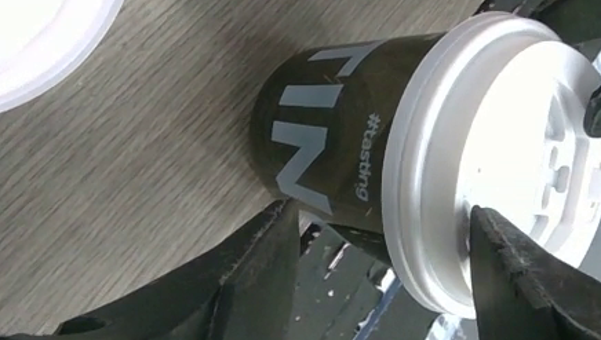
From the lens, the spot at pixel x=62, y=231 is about 19.4 cm away.
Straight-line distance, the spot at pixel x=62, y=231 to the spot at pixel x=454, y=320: 22.0 cm.
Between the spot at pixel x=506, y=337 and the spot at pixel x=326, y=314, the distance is 18.0 cm.
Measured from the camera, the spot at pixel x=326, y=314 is 27.1 cm away.
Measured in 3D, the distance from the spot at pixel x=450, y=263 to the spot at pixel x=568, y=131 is 5.9 cm.
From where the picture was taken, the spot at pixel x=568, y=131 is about 16.9 cm away.
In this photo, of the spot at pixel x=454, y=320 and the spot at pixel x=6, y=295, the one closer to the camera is the spot at pixel x=6, y=295.
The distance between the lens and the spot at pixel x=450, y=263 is 14.7 cm.
